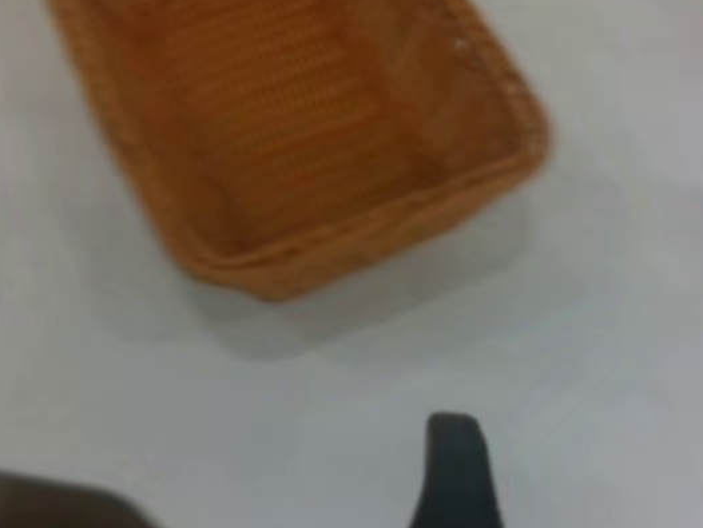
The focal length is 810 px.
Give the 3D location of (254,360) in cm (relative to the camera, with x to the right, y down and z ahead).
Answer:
(-5.2, 5.2, 43.5)

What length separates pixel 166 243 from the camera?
0.360 metres

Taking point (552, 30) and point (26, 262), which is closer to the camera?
point (26, 262)

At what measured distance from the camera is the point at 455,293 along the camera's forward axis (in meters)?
0.453

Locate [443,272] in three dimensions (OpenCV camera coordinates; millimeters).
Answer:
(52, 5, 459)

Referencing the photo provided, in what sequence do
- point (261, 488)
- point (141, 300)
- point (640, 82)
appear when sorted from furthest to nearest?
point (640, 82)
point (141, 300)
point (261, 488)

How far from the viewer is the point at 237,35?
51.8 cm

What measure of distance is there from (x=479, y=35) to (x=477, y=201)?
0.099 metres

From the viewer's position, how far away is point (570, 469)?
0.411 metres

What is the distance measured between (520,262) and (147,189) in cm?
21.3

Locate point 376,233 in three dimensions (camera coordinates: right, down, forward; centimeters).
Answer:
(1.1, -1.4, 36.5)

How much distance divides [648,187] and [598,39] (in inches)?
4.45

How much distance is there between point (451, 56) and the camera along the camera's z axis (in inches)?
17.39

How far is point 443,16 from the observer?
0.440 meters

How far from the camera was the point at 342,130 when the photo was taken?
1.613 ft

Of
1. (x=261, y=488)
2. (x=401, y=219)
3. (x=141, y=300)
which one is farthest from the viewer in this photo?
(x=141, y=300)

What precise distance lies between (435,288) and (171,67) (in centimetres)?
21.4

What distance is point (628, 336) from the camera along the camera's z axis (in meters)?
0.443

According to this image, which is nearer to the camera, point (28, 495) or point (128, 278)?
point (28, 495)

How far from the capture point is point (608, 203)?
0.480 metres

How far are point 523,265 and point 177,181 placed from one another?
0.197 meters

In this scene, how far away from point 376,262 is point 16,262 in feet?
0.667

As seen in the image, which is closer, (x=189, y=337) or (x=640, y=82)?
(x=189, y=337)
